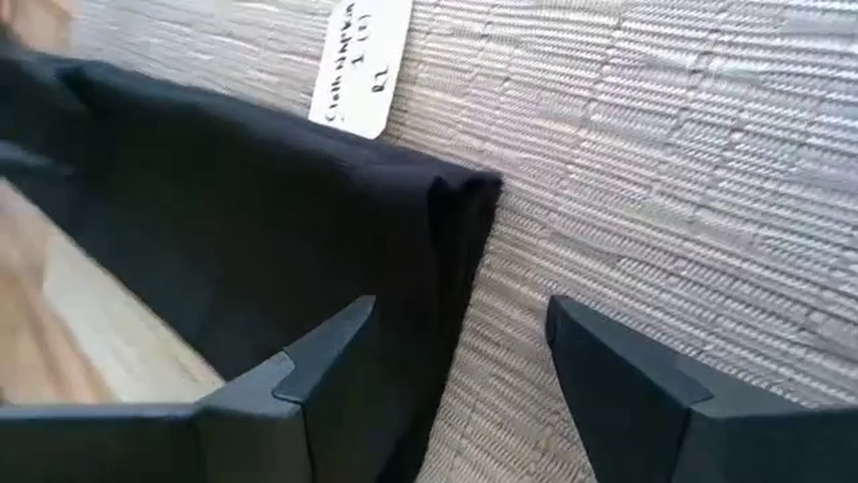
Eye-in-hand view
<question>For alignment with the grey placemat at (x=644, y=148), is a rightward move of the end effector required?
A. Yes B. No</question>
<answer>A.</answer>
